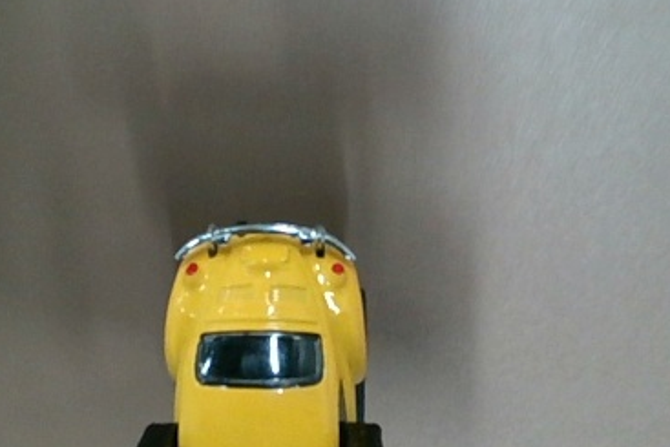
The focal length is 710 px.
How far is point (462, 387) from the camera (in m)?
0.194
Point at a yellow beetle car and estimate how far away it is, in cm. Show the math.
Location: (261, 380)
Opposite edges: (177, 424), (338, 424)
Size in pixels = 338 - 177 = 161 px
Physical size ≈ 3.3 cm
Depth = focal length * physical size / size in pixels = 710 * 3.3 / 161 = 14.6 cm
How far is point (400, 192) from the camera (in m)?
0.181
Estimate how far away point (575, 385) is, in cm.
19.0
